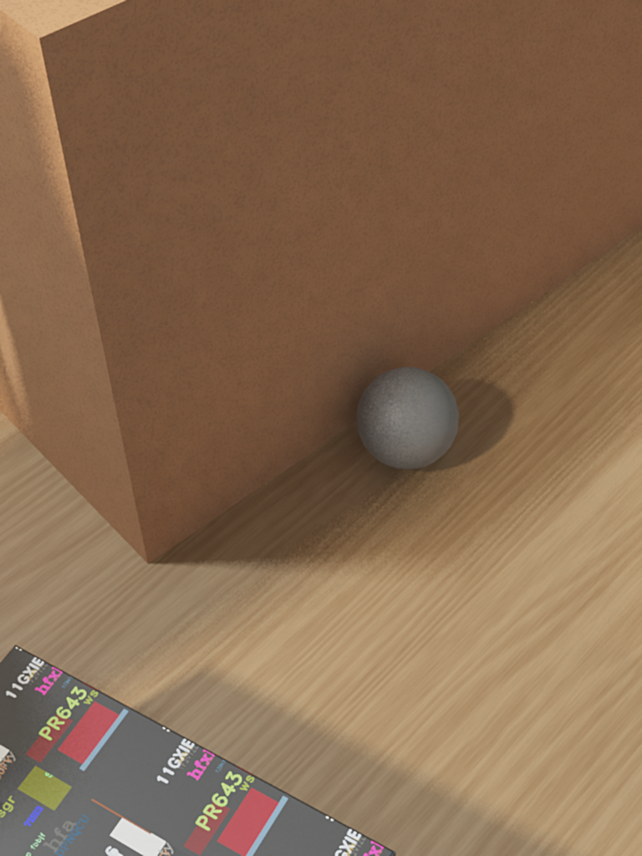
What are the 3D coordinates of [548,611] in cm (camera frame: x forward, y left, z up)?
(44.8, -8.2, -6.6)

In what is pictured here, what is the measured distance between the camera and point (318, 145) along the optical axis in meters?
0.393

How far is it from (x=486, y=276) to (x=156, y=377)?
0.560 feet

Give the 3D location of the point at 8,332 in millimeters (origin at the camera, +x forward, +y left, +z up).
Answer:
(448, 113, 35)

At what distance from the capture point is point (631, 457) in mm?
495

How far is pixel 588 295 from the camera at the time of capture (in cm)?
55.8

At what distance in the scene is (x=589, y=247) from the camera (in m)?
0.564

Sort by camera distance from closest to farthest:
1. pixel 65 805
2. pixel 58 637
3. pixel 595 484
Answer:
pixel 65 805
pixel 58 637
pixel 595 484

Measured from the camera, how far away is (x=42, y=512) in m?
0.482

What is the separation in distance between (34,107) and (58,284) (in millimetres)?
70

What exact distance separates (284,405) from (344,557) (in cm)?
6.1

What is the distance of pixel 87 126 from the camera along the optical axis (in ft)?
1.066

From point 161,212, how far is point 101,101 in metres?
0.046

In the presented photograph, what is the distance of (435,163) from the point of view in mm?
442

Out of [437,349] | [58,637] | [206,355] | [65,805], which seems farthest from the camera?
[437,349]

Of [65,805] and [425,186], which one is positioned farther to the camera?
[425,186]

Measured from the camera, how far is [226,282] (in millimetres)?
401

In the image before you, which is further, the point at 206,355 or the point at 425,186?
the point at 425,186

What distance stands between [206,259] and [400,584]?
14.6 cm

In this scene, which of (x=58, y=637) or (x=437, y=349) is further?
(x=437, y=349)

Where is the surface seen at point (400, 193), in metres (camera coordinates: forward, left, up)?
(0.439, -0.028, 0.083)

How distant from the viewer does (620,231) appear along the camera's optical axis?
57.5 cm

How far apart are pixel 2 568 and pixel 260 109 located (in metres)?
0.204
